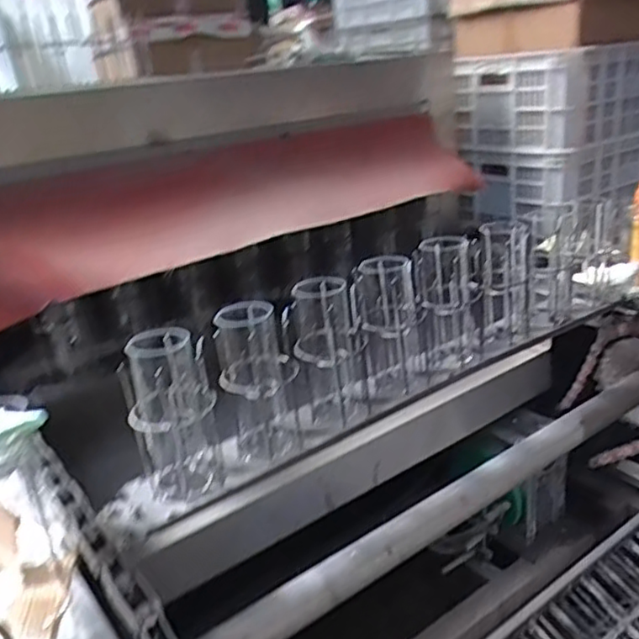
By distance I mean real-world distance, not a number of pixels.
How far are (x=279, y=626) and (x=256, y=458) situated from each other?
0.194m

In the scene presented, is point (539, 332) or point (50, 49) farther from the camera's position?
point (50, 49)

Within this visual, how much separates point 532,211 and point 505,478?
2.982 ft

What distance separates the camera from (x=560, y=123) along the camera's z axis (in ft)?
5.418

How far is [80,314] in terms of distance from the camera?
1069mm

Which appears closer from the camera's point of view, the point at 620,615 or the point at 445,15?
the point at 620,615

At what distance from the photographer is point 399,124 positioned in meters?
1.434

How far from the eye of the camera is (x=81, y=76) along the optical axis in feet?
6.863

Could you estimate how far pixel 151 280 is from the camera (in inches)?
44.43

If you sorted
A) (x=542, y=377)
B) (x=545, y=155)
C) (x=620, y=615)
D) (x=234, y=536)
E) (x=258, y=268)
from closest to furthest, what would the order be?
(x=620, y=615) → (x=234, y=536) → (x=258, y=268) → (x=542, y=377) → (x=545, y=155)

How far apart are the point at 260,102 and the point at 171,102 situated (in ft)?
0.619

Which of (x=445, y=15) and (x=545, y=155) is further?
(x=445, y=15)

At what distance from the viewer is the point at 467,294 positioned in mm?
1011

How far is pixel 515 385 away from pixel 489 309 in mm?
412

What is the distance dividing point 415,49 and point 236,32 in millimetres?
693

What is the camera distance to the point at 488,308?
1.083 m

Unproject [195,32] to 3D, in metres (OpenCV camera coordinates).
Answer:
(-0.434, -1.005, 2.297)

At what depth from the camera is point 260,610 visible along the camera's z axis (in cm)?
76.9

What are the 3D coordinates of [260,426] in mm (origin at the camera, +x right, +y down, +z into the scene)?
(-75, 136, 830)

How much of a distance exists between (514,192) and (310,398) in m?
1.094

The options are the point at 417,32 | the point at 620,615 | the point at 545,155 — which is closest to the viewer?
the point at 620,615

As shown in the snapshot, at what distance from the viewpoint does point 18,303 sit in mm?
1027

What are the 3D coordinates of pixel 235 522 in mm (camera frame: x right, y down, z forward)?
(-130, 315, 1018)
